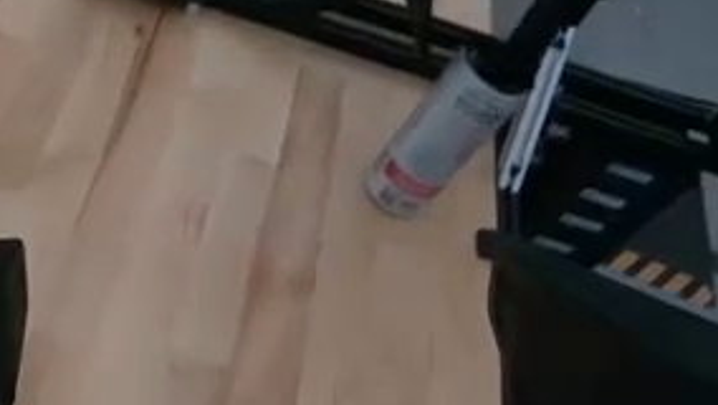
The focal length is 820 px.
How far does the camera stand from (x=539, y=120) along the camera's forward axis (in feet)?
2.546

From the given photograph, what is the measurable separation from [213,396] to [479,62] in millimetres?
303

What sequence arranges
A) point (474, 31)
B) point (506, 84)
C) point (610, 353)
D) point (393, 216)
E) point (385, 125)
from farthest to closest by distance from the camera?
point (474, 31) → point (385, 125) → point (393, 216) → point (506, 84) → point (610, 353)

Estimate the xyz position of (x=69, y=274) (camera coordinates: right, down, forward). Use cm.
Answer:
(-20.5, 5.2, 56.1)

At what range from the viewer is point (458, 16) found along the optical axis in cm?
90.7

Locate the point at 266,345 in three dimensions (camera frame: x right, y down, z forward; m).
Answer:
(-0.068, 0.102, 0.592)

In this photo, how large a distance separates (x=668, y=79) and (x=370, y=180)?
1963 millimetres

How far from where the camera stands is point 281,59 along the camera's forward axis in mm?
772

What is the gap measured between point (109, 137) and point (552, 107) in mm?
440

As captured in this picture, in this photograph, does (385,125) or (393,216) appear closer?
(393,216)

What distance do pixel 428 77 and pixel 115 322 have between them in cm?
41.7

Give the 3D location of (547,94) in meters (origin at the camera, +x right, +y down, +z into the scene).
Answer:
(0.163, -0.097, 0.768)

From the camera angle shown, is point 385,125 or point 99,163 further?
point 385,125

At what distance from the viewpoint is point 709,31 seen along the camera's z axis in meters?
2.681

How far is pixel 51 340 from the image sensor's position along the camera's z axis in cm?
52.9

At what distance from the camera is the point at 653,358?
0.083 m

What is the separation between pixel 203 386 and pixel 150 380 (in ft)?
0.120

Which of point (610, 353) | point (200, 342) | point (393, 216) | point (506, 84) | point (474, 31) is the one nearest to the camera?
point (610, 353)

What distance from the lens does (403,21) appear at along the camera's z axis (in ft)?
2.776

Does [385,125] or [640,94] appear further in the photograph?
[640,94]

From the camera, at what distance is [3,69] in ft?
2.108

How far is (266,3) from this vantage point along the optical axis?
77.8 centimetres
